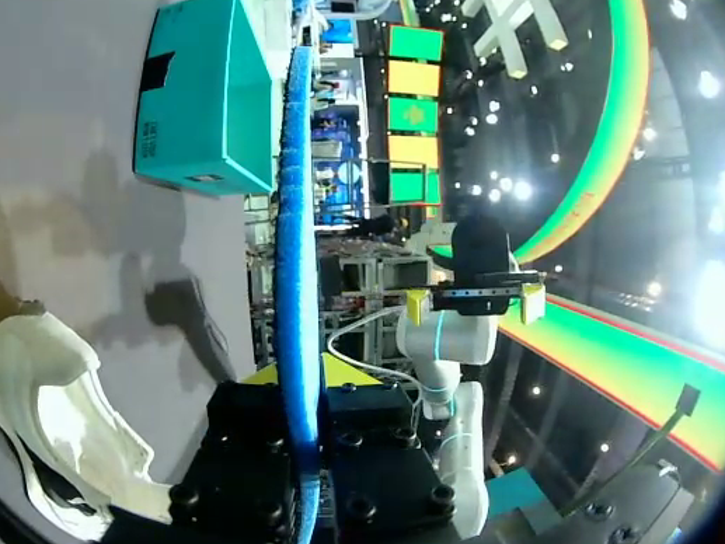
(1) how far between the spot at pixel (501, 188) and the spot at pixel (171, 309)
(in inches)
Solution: 226.1 inches
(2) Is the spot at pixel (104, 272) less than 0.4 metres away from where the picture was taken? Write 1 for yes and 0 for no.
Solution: 1
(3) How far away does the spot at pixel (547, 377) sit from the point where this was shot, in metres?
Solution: 3.960 metres
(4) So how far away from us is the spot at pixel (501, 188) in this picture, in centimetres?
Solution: 505.7 centimetres
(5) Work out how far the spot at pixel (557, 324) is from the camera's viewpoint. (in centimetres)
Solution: 364.4 centimetres
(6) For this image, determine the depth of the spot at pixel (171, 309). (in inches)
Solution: 16.4 inches
